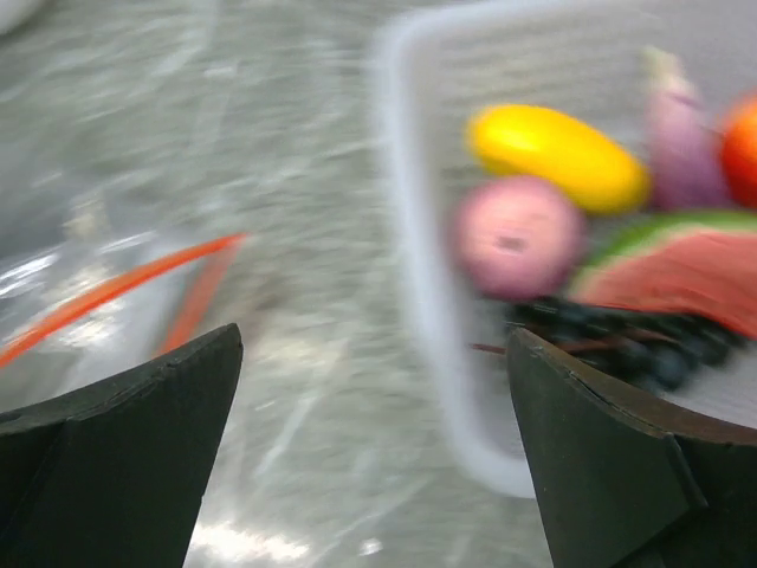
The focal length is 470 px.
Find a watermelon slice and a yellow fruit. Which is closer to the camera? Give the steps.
Watermelon slice: pixel (690, 260), depth ≈ 26.1 cm
Yellow fruit: pixel (516, 139), depth ≈ 28.8 cm
Compare the depths: 26.1 < 28.8
Closer to the camera: watermelon slice
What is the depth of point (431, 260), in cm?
21.9
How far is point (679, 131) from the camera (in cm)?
28.6
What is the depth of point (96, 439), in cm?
7.8
